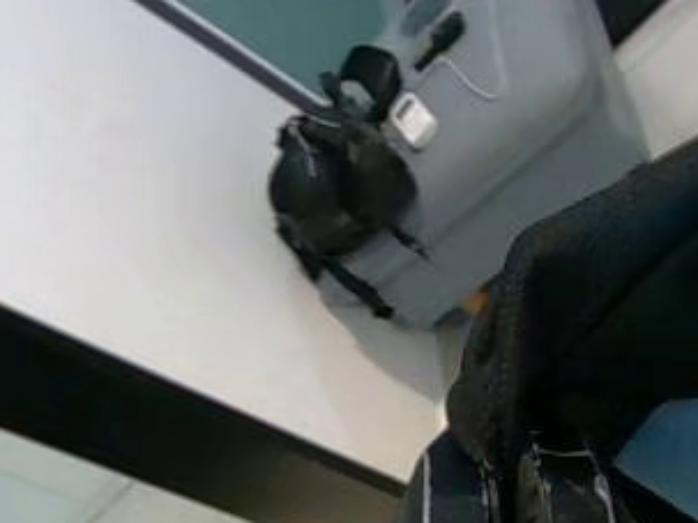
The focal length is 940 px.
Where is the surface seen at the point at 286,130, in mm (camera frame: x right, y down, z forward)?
(-80, -171, 1263)

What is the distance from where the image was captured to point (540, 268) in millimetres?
102

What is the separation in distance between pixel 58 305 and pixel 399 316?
0.475m

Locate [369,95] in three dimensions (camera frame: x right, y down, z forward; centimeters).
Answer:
(3.0, -22.7, 131.5)

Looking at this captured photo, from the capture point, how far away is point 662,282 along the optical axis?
0.314 feet

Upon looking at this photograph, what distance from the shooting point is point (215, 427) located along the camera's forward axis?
104.0 centimetres

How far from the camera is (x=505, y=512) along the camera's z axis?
86 mm

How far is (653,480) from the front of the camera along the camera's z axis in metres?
0.112

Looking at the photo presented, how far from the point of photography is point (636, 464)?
11.2cm

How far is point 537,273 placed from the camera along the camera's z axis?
0.332 ft

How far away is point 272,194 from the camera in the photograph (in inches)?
48.78

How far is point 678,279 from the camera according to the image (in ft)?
0.315

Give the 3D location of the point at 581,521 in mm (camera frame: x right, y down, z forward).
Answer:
(20, 23, 80)
